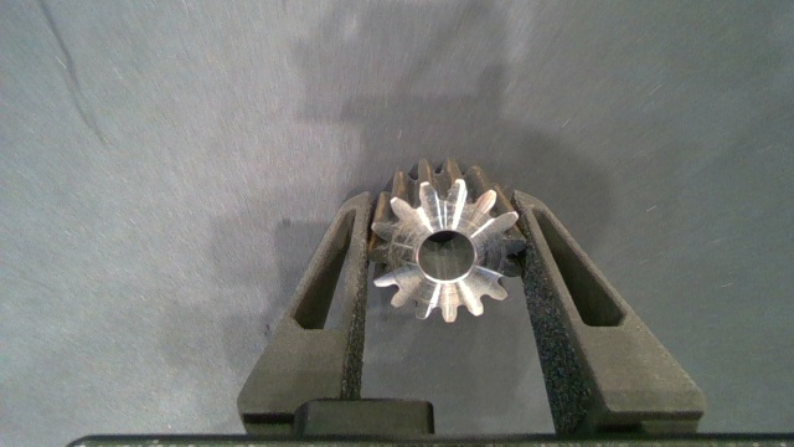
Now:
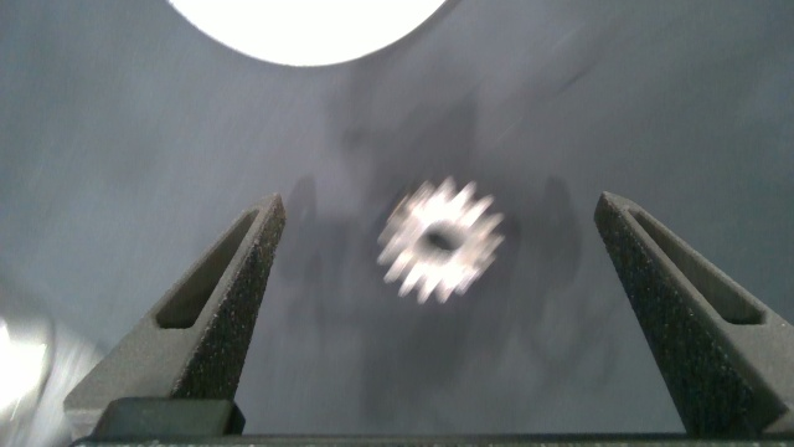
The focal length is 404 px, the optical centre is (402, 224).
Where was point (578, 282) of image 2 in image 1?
hidden
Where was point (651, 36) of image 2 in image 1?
out of view
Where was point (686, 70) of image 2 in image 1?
out of view
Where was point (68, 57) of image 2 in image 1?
out of view
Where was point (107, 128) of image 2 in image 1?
out of view
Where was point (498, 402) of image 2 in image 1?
[388, 372]
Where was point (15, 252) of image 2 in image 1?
out of view
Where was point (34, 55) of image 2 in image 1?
out of view
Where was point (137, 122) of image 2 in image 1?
out of view
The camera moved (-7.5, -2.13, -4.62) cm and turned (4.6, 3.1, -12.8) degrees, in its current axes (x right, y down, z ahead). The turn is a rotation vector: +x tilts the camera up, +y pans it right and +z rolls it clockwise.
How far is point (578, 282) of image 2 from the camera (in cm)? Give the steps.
Same point in image 1: hidden, so can't triangulate
Depth ≈ 17.7 cm
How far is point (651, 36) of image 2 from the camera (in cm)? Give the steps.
Same point in image 1: out of view, so can't triangulate
Depth ≈ 14.8 cm
